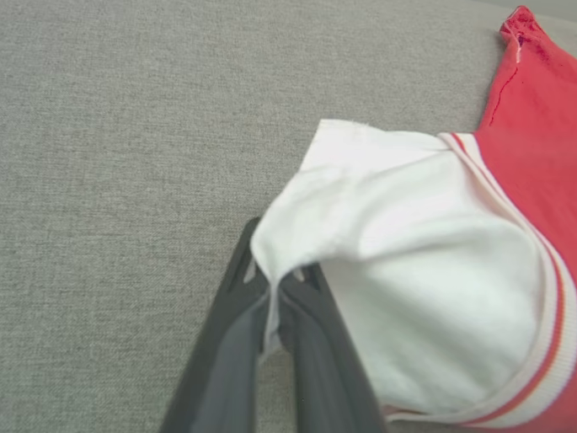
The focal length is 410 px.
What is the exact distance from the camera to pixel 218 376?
64 millimetres

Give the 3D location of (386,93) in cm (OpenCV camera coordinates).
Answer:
(6.2, -7.8, 26.4)

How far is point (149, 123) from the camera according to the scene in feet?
0.668

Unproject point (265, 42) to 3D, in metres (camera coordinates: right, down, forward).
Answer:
(-0.015, -0.114, 0.265)

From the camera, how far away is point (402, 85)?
274 mm

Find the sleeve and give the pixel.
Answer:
(417, 250)

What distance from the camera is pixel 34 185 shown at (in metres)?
0.171

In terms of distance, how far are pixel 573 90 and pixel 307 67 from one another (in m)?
0.227

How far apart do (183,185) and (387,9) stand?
25.6 centimetres

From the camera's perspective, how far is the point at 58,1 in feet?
0.792

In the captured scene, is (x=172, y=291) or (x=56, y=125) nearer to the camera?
(x=172, y=291)

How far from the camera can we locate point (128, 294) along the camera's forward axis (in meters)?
0.159

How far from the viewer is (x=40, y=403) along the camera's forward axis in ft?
0.443

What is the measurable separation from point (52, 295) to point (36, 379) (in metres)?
0.030

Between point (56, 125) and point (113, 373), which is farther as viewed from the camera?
point (56, 125)

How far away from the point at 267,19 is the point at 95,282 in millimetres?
215

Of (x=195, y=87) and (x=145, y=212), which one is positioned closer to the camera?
(x=145, y=212)

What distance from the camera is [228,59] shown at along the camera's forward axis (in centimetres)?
24.6
